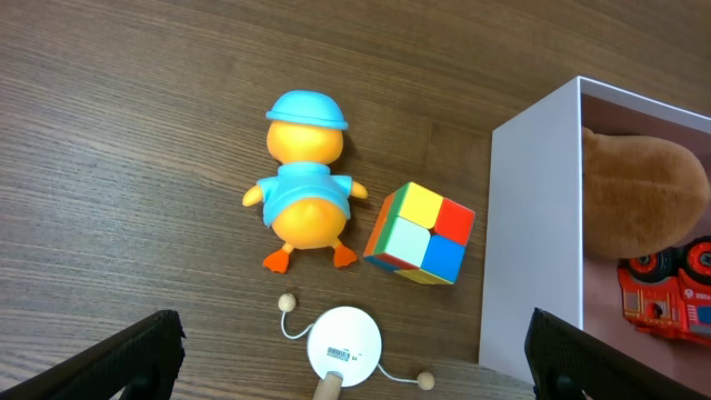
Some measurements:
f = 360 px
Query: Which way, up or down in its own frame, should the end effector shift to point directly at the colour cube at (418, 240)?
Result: Down.
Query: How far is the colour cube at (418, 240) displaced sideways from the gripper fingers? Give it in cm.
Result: Right by 3.9 centimeters.
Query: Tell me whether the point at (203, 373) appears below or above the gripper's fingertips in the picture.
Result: Below.
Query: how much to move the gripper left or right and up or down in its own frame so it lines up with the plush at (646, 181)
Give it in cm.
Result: Right by 20.5 centimeters and down by 2.6 centimeters.
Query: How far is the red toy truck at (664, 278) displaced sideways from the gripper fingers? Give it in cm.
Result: Right by 24.1 centimeters.
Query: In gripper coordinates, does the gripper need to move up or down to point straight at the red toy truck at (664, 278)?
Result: Down.
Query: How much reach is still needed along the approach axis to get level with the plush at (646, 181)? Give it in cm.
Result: 16.2 centimeters.
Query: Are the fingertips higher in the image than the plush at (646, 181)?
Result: No.
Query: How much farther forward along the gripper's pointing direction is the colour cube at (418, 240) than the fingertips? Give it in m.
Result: 0.117 meters.
